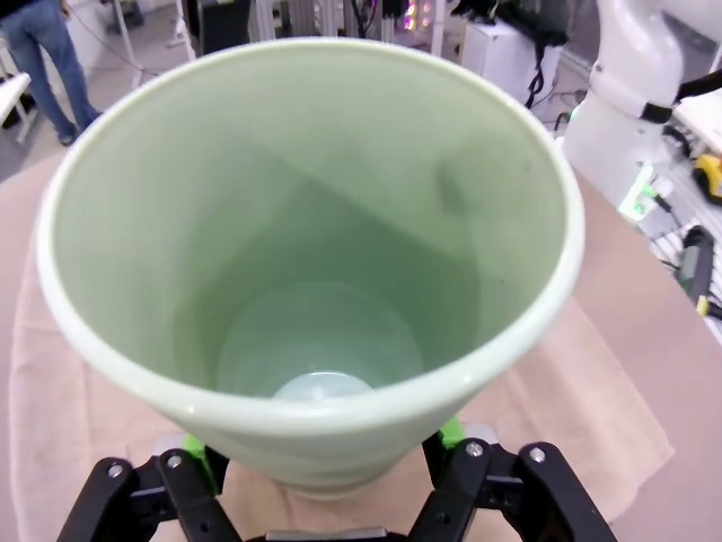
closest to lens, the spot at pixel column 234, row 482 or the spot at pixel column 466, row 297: spot at pixel column 466, row 297
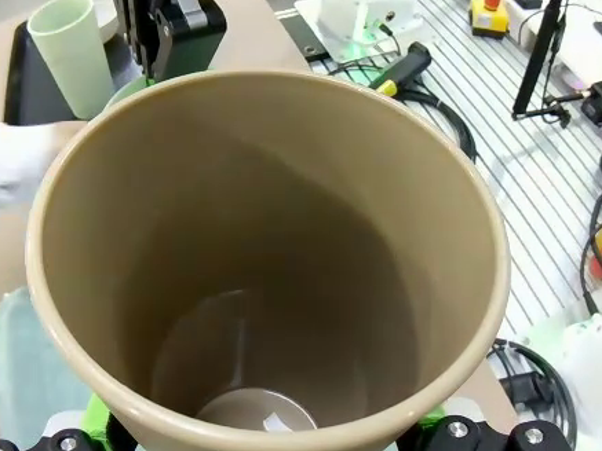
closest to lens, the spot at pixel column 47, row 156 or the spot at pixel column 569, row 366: spot at pixel column 47, row 156
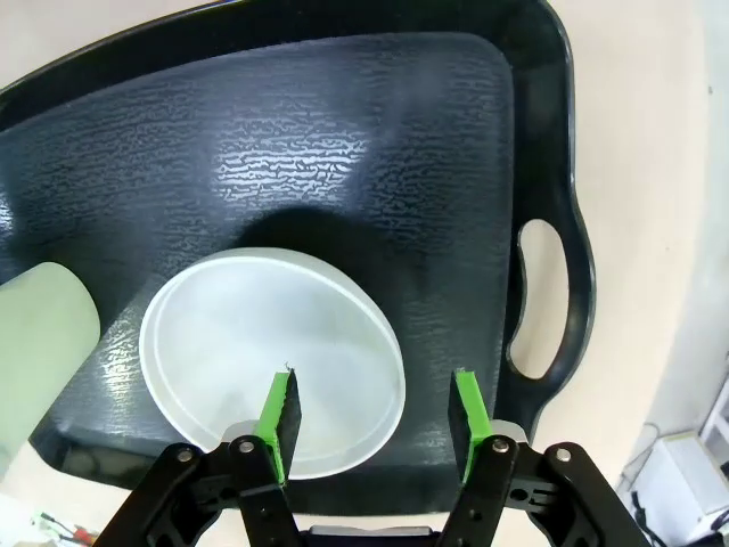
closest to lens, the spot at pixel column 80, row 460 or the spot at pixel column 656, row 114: spot at pixel column 656, row 114
